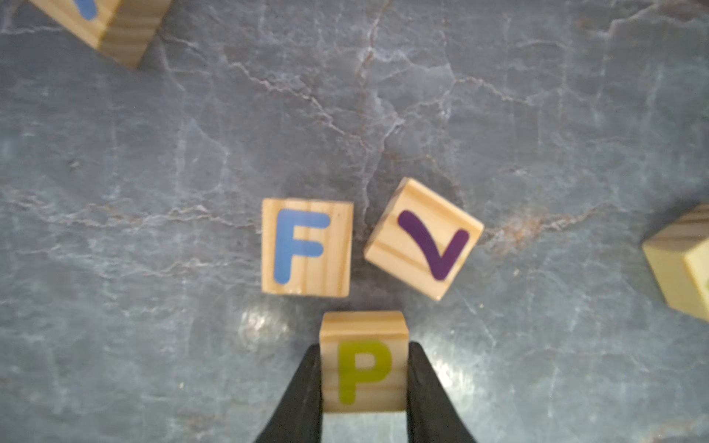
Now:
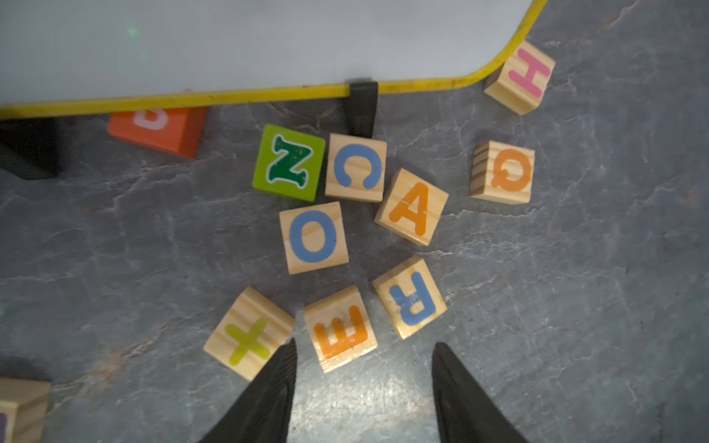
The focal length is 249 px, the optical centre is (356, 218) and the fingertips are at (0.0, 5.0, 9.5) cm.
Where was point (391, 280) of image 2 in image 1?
out of view
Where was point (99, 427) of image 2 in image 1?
[488, 291]
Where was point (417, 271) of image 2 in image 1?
out of view
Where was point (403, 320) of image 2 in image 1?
out of view
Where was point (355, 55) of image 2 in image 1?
out of view
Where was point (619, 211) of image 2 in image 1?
out of view
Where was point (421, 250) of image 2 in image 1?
out of view
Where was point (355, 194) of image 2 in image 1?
out of view
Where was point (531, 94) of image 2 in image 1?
out of view
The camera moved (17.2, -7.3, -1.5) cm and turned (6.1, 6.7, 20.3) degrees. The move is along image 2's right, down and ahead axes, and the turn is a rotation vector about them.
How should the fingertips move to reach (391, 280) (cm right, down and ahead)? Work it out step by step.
In image 1: out of view, so can't triangulate
Depth ≈ 13.0 cm
Right of the camera ≈ 1.9 cm
Down from the camera ≈ 3.0 cm
From the fingertips = (right, down, depth) - fingertips = (1.9, 3.0, 13.0) - (0.0, 5.0, 9.5) = (1.9, -2.0, 3.5) cm
Between the fingers? no
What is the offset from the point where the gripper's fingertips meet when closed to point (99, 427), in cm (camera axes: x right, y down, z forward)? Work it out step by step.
In image 1: (488, 291)
Lens distortion: small
With the camera's turn undone = (488, 291) rotated by (-6.1, -6.7, -20.3) degrees = (477, 270)
Parallax in x = 477 - 99 = 378 px
Pixels from centre = 477 - 356 = 121 px
Depth = (focal length × move right - pixels from centre × move ahead) / parallax = (249 × 17.2 - 121 × (-1.5)) / 378 = (4282.8 - (-181.5)) / 378 = 4464.3 / 378 = 11.8 cm
Right of the camera ≈ -12.2 cm
Down from the camera ≈ 9.4 cm
From the fingertips = (right, down, depth) - fingertips = (-12.2, 9.4, 11.8) - (0.0, 5.0, 9.5) = (-12.2, 4.4, 2.3) cm
Between the fingers? no
